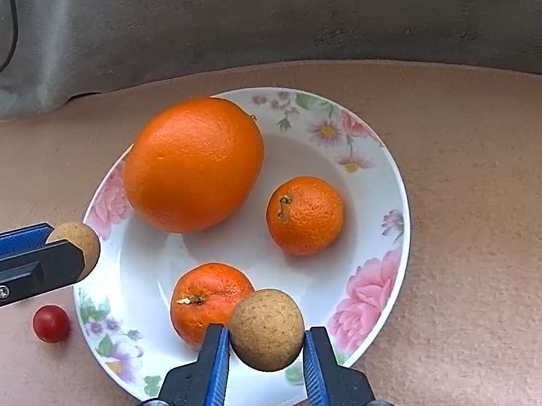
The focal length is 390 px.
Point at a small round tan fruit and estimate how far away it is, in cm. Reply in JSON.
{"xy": [267, 323], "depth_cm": 11.6}
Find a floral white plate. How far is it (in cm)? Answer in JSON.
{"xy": [344, 289], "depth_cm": 16.7}
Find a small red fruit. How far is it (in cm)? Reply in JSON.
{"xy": [52, 325], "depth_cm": 21.2}
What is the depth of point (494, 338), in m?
0.153
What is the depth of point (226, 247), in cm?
20.8
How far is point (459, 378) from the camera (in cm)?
15.0
